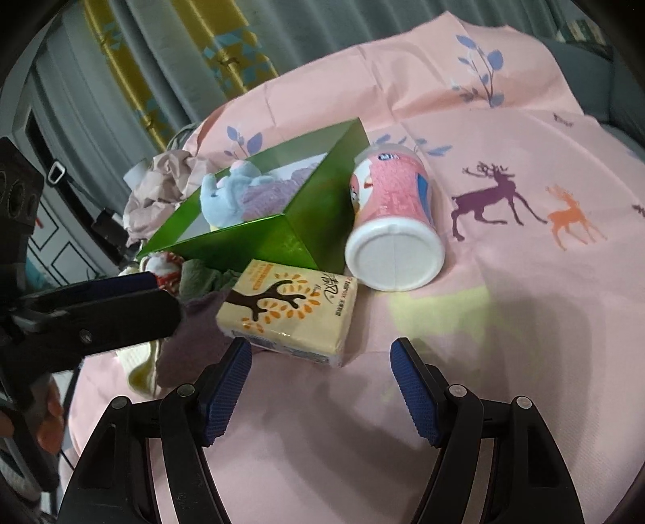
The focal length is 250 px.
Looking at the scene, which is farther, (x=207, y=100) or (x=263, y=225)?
(x=207, y=100)

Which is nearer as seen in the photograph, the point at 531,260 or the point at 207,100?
the point at 531,260

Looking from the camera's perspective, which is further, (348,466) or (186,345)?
(186,345)

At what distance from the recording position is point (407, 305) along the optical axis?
0.465ft

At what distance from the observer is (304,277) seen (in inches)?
5.80

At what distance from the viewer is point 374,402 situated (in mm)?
110

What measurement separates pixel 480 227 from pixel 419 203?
0.204 ft

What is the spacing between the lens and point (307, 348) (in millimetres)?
123

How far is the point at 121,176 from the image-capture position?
106.4 cm

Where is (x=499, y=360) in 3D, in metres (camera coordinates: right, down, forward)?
(0.087, 0.041, 0.093)

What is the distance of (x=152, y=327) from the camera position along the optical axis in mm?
74

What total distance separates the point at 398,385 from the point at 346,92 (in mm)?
535

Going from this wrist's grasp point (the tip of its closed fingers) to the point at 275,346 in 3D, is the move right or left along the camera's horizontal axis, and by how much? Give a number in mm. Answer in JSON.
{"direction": "left", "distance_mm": 26}

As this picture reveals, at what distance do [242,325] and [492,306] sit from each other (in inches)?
5.45

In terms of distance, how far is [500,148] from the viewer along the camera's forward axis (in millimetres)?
211

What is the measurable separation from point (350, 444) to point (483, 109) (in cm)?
55.4

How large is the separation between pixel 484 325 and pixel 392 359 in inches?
2.13

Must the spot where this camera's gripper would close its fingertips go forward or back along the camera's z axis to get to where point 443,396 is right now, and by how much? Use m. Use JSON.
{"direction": "back", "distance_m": 0.060}

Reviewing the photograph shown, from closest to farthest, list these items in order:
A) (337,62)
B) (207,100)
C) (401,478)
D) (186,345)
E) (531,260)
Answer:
(401,478) → (531,260) → (186,345) → (337,62) → (207,100)

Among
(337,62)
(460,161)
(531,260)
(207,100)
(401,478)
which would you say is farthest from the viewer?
(207,100)

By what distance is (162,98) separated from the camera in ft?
2.337

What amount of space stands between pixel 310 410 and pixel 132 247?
4.800 ft

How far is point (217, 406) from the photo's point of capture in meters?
0.072

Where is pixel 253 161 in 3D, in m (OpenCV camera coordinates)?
(-0.099, -0.170, 0.332)

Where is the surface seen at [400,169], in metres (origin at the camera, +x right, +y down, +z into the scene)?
(0.054, -0.072, 0.151)

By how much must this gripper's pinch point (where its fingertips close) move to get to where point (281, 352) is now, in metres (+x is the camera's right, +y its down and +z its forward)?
(-0.024, 0.008, 0.010)

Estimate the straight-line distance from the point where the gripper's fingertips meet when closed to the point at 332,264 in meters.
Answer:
0.060
